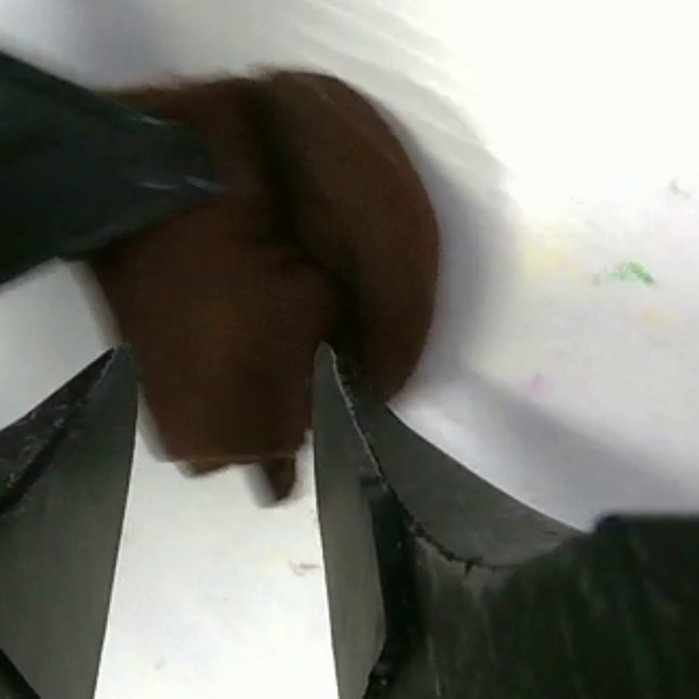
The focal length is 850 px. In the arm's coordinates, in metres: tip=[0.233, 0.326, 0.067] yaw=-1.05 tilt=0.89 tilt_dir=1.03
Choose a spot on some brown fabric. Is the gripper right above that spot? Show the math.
Brown fabric: at (317, 250)
Spot straight below the gripper: (298, 344)
Gap right in the picture ~ 0.000 m
Gap up in the picture ~ 0.018 m
Picture right, in the arm's axes = (cos(yaw), sin(yaw)) = (cos(-1.05), sin(-1.05)) = (0.498, -0.867)
Picture up, in the arm's axes = (-sin(yaw), cos(yaw)) = (0.867, 0.498)
Move = gap right * picture right + gap up * picture up = 0.000 * (0.498, -0.867) + 0.018 * (0.867, 0.498) = (0.016, 0.009) m
Target = tip + move = (0.233, 0.326) + (0.016, 0.009) = (0.249, 0.335) m
Length of the move = sqrt(0.016**2 + 0.009**2) = 0.018 m
Lined up (within 0.02 m)? 0.018 < 0.02, so yes
